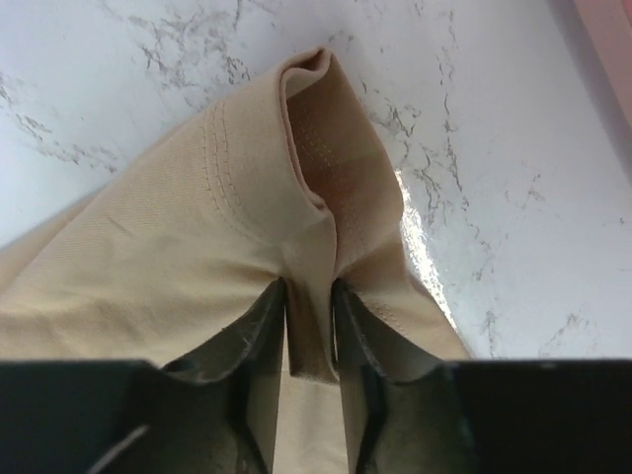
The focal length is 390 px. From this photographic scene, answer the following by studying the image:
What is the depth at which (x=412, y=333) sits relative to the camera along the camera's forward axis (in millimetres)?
149

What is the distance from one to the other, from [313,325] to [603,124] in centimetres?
12.0

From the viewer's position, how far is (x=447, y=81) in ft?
0.42

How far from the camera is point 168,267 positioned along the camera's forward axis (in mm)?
142

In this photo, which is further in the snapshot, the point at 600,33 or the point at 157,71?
the point at 157,71

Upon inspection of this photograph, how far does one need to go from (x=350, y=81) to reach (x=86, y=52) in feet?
0.30

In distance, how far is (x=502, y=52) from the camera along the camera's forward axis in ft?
0.41

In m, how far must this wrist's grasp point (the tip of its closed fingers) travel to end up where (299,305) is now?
0.01

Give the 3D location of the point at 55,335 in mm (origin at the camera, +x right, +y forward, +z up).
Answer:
(-108, 160, -41)

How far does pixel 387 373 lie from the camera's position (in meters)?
0.07

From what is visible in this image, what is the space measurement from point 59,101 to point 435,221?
145 mm

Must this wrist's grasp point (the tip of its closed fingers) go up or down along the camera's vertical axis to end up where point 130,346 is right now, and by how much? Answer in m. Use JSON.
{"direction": "down", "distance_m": 0.024}

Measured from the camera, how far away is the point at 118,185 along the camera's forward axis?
0.14 m

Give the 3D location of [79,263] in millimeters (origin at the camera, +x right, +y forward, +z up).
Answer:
(-88, 144, -9)

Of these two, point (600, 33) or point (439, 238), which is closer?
point (600, 33)

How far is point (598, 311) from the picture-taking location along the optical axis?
0.484 ft

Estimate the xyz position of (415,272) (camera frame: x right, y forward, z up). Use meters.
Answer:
(0.039, 0.148, -0.013)

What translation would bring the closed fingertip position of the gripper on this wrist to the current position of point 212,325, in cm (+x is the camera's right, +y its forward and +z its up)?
(-3.8, 0.2, -1.4)

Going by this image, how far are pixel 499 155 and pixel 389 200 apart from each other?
42mm

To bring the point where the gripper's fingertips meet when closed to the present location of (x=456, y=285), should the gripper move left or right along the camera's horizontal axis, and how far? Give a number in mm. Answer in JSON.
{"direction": "right", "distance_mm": 57}

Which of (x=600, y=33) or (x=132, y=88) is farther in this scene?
(x=132, y=88)

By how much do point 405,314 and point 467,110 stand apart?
0.08 meters

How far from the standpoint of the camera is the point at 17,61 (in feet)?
0.45

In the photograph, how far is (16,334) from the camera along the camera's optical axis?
0.535ft

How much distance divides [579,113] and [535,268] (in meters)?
0.06
